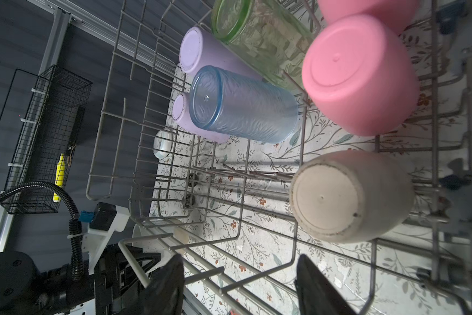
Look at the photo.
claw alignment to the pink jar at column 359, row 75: Right by 8.6 centimeters; up by 7.9 centimeters
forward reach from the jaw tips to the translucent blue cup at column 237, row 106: 15.5 centimeters
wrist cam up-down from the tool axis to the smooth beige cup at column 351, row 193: Up by 2.0 centimeters
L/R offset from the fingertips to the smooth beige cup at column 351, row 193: Right by 6.9 centimeters
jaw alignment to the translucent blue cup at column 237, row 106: Left by 0.0 centimeters; up by 4.3 centimeters
